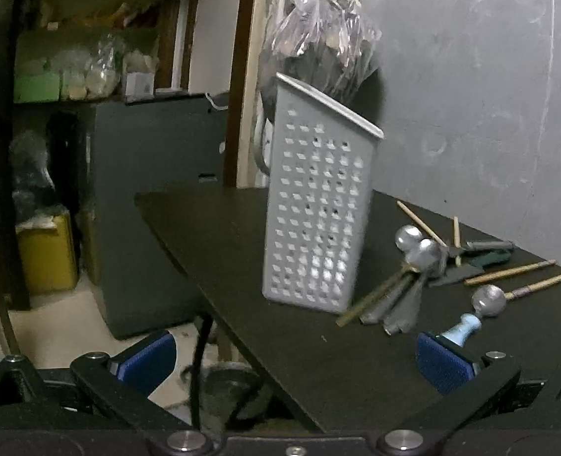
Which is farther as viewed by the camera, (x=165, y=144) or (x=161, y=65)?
(x=161, y=65)

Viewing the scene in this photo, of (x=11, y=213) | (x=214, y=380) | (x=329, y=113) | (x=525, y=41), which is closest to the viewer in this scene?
(x=329, y=113)

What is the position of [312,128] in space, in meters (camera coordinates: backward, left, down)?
(-0.244, -0.021, -0.067)

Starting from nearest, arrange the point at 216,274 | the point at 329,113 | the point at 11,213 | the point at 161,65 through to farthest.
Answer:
the point at 329,113 < the point at 216,274 < the point at 11,213 < the point at 161,65

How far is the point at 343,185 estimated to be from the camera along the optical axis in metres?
0.255

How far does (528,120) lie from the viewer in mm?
461

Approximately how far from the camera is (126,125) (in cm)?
104.8

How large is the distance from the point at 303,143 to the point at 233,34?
4.288 feet

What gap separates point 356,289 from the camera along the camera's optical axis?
1.088ft

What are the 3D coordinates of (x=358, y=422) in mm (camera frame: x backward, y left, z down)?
(-181, -42, 107)

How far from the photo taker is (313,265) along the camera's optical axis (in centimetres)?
27.7

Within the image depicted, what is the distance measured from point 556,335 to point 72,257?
5.622 feet

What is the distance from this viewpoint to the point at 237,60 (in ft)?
2.950

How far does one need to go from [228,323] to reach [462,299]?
0.727 ft

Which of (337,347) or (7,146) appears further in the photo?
(7,146)

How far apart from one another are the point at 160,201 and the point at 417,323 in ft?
1.318

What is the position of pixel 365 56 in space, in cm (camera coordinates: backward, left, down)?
(-60.5, -14.9, -30.9)

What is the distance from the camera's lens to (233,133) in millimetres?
953

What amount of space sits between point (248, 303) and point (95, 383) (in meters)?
0.214

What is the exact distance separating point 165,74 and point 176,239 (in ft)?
5.628

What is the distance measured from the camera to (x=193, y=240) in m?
0.402

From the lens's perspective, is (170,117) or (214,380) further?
(170,117)

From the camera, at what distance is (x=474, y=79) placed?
20.82 inches
